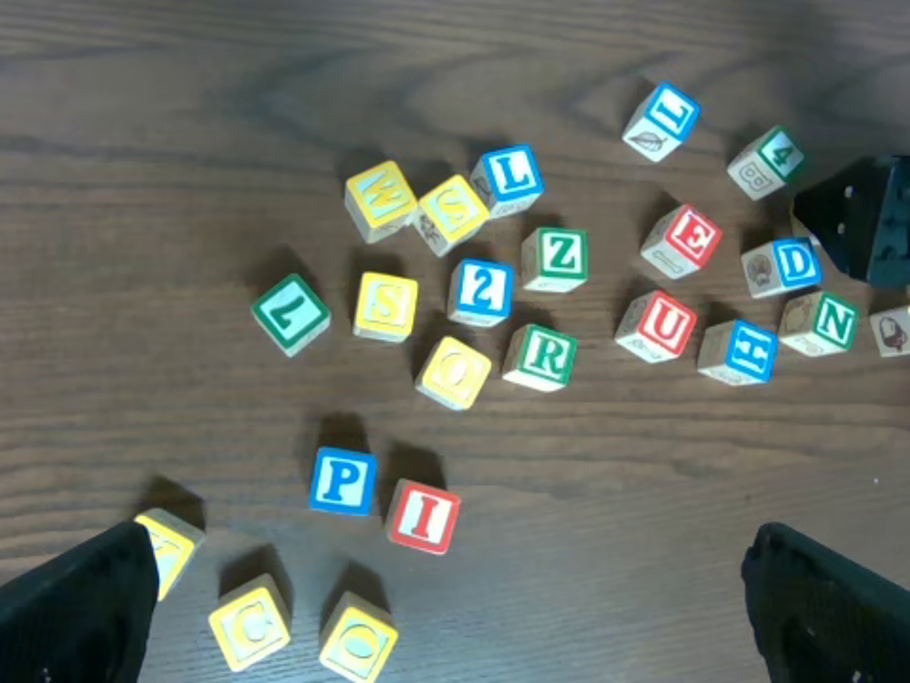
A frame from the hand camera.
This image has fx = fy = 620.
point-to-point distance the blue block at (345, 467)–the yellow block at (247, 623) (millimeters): 85
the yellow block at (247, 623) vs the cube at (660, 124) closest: yellow block
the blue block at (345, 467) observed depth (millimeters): 311
